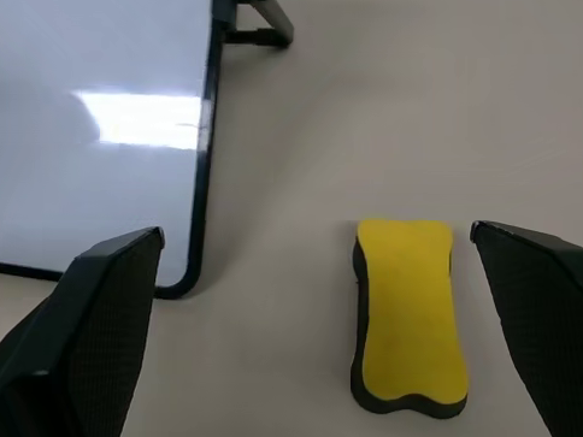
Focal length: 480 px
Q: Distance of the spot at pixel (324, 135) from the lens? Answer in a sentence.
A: By my estimate, the spot at pixel (324, 135) is 22.8cm from the camera.
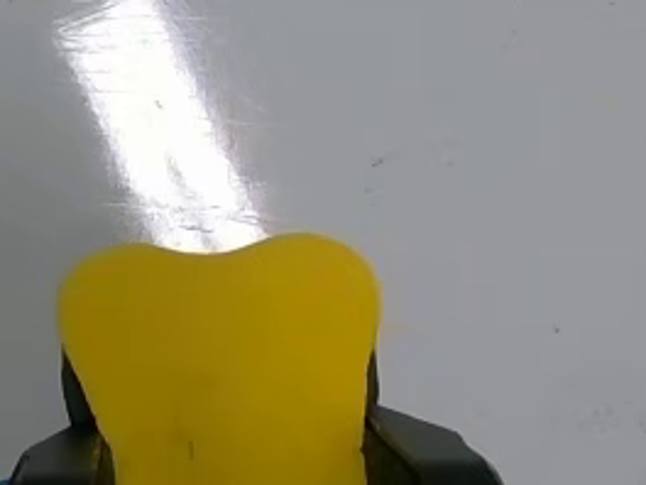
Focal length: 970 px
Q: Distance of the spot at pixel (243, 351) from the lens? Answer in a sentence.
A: By my estimate, the spot at pixel (243, 351) is 9.6cm from the camera.
